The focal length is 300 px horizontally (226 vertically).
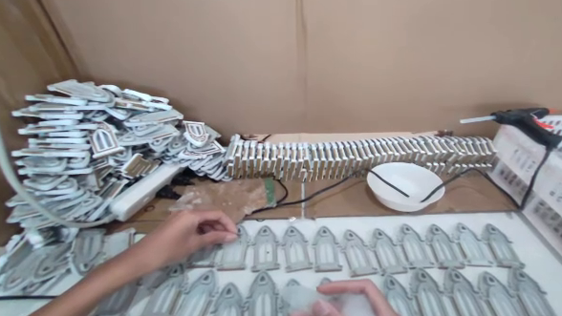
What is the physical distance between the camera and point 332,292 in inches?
12.02

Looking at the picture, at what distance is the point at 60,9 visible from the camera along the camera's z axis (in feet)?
1.346

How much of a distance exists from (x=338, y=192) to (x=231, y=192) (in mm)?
180

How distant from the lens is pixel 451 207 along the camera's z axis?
480 millimetres

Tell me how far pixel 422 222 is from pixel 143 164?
1.435 ft

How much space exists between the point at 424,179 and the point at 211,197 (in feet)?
1.135

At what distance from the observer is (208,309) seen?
0.394 meters

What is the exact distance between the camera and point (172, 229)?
391 mm

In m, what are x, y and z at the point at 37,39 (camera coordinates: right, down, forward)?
(-0.328, -0.217, 0.419)

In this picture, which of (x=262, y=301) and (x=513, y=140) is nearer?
(x=262, y=301)

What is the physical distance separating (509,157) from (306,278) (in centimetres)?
40.0

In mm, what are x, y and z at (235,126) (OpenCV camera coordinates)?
(-80, -81, 558)

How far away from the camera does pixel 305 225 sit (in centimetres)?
47.8

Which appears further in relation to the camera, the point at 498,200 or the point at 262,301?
the point at 498,200

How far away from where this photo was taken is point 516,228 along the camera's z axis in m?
0.441

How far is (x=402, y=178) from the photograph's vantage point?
497 millimetres

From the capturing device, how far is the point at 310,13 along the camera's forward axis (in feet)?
1.247

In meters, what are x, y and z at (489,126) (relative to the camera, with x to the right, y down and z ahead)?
(0.403, -0.077, 0.528)

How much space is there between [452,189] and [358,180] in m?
0.162

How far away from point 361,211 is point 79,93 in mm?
468
